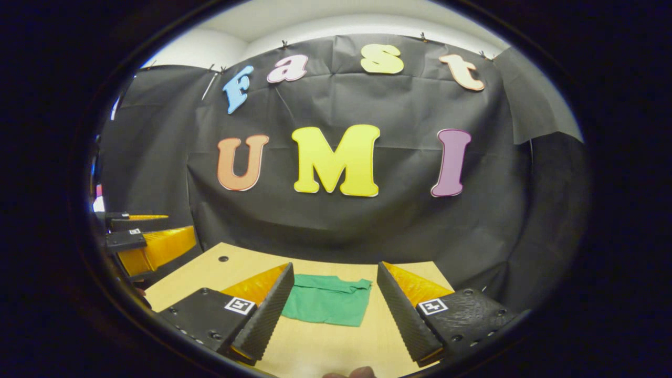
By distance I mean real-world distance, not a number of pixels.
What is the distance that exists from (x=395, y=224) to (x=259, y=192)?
21.07 inches

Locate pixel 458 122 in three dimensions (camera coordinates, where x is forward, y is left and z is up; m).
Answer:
(0.461, -0.466, 0.310)

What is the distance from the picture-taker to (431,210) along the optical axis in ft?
1.797

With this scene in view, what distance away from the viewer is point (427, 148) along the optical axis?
1.640 feet

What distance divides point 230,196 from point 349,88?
69.0cm

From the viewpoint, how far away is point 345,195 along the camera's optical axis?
0.572 m

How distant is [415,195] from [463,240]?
36.7 cm

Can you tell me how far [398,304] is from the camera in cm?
7.1

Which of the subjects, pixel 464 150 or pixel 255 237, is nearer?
pixel 464 150

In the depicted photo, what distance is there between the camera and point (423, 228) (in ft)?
1.854

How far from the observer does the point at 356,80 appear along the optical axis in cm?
47.4

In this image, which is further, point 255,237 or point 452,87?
point 255,237

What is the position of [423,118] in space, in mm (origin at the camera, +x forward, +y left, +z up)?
(478, -307, 300)

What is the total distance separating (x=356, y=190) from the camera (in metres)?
0.564

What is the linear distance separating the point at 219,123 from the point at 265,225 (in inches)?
22.57

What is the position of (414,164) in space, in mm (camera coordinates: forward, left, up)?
(519, -264, 112)

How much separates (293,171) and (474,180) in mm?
707

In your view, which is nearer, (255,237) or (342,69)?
(342,69)

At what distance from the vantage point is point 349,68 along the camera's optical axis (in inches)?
18.12

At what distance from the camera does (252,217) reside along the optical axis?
0.635 metres

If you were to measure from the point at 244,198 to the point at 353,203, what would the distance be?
1.463ft
